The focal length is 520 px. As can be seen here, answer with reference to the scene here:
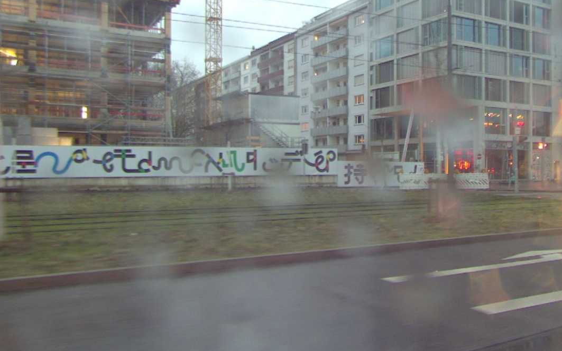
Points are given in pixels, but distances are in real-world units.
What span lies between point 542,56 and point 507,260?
216 feet

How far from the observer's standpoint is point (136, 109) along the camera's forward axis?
4504cm

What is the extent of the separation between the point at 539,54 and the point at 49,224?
65.6 metres

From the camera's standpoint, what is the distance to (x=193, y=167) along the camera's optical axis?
123ft

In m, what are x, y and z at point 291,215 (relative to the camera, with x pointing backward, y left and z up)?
(-14.28, -0.28, -1.05)

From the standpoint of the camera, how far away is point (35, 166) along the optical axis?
3405cm

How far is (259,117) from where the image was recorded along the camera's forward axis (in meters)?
53.7

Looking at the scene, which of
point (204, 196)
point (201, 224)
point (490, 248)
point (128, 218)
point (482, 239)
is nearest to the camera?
point (490, 248)

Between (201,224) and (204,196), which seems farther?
(204,196)

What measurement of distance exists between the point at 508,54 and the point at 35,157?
172 ft

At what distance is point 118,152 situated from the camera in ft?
117

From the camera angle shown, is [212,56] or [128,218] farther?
[212,56]

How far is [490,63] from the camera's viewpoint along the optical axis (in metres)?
59.8

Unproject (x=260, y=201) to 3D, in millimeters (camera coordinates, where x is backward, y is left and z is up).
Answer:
(-20005, 781, -934)

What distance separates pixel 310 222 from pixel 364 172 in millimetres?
30141

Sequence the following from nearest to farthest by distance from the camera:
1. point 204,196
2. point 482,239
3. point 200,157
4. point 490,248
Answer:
point 490,248
point 482,239
point 204,196
point 200,157

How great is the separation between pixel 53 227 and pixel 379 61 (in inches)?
2360

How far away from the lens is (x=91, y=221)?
13.1 metres

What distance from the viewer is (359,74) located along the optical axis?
78002 mm

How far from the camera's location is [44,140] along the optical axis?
34.3 m

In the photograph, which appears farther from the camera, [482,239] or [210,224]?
[210,224]

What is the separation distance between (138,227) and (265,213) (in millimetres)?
4204

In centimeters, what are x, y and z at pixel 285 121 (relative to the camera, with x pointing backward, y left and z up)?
(-5516, -46, 550)
